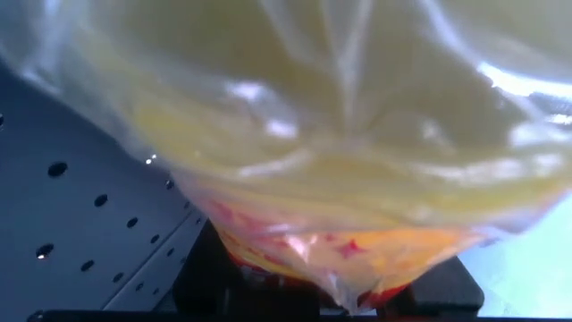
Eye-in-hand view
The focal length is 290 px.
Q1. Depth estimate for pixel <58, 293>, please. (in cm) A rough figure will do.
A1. 12 cm

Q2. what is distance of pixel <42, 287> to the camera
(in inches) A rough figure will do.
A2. 5 in

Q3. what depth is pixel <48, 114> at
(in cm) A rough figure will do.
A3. 9 cm

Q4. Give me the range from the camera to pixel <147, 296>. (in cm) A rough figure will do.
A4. 18 cm

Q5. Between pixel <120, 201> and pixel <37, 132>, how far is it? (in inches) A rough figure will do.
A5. 2 in

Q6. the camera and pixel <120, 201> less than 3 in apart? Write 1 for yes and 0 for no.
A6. 0

